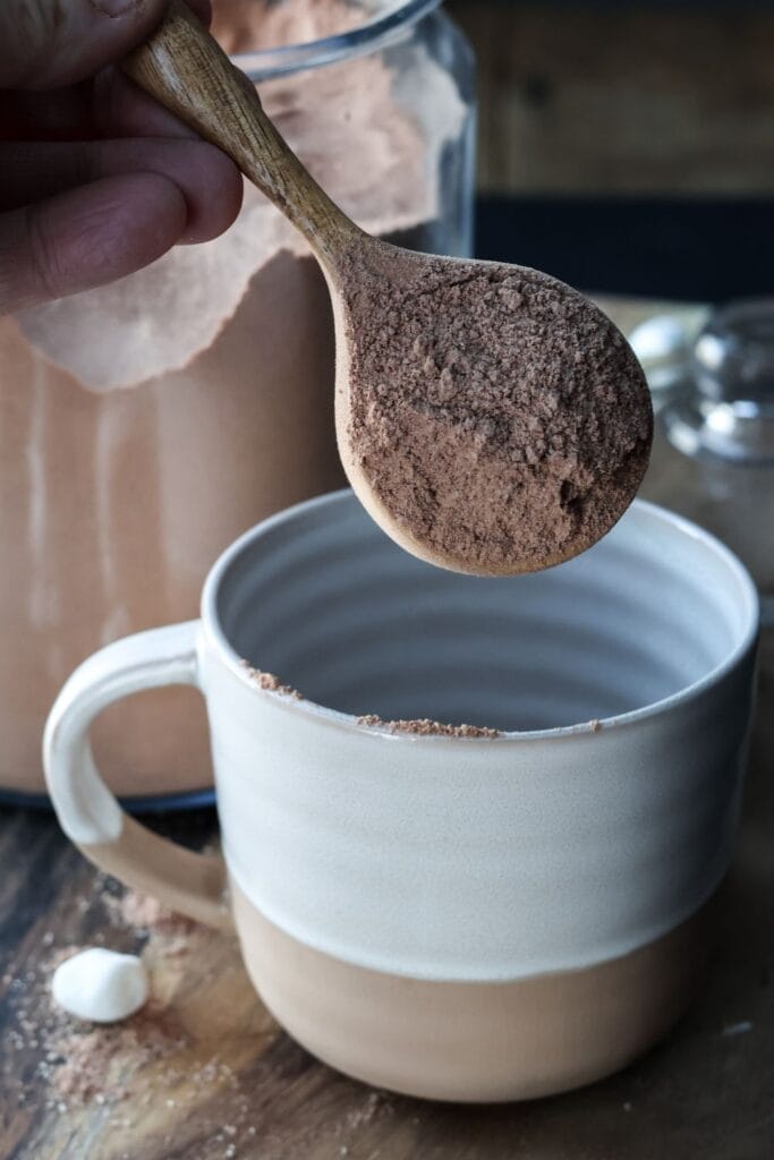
What would you say the width of the mug handle located at (x=94, y=794) is, in mm? Return JSON. -> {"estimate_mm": 30}
Depth to the mug handle located at (x=94, y=794), please. (in mm) Return JSON. -> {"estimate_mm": 405}
checking depth order, the mini marshmallow located at (x=100, y=984) or the mug rim located at (x=501, y=738) nearer the camera? Return JSON. -> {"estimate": "mug rim"}
camera to the ceramic mug located at (x=450, y=828) distance pls
(in mm) Return JSON. -> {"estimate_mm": 357}
gripper aperture needed for the ceramic mug located at (x=450, y=828), in mm? Return JSON. -> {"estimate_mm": 82}
Edge to edge, how wide is the mini marshmallow located at (x=100, y=984), in mm? Return JSON. -> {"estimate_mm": 13}
What's your best estimate of how long the mug rim located at (x=501, y=738) is, in mm? Return JSON. -> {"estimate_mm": 86}
